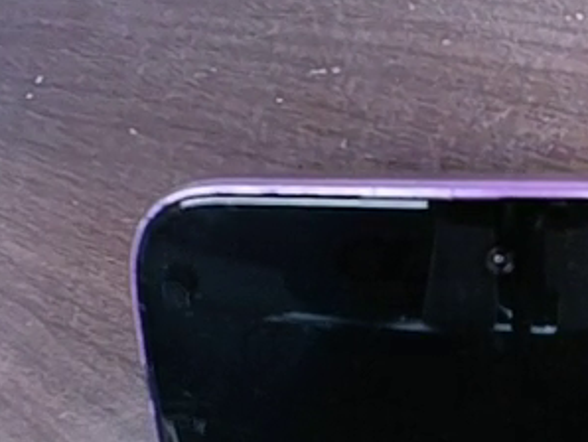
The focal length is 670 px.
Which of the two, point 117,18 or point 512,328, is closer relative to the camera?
point 512,328

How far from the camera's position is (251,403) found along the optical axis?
7.6 centimetres

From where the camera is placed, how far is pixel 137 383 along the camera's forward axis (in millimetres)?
157

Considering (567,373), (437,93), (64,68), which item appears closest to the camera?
(567,373)

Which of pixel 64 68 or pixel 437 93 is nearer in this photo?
pixel 437 93

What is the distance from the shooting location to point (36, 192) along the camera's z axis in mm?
183

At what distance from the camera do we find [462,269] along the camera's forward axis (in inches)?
2.57

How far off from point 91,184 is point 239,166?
0.044 m

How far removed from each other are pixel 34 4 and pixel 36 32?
0.013m

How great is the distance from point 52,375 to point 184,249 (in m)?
0.110

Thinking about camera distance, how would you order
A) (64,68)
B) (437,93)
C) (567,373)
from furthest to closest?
1. (64,68)
2. (437,93)
3. (567,373)

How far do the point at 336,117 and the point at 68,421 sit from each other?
0.335ft

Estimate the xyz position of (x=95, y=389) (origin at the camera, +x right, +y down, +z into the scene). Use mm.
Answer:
(-50, 41, 160)

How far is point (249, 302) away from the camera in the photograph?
0.240 ft

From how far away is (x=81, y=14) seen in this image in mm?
201

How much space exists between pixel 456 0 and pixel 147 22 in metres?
0.091

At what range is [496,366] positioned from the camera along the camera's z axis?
2.60 inches

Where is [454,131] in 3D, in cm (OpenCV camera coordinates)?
(3.8, -2.1, 15.4)

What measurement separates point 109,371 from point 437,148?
96 mm

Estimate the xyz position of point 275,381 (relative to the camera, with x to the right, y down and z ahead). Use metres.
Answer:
(-0.002, 0.018, 0.074)

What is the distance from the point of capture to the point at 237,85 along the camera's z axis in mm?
175

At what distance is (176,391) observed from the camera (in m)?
0.079

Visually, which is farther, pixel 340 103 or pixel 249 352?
pixel 340 103
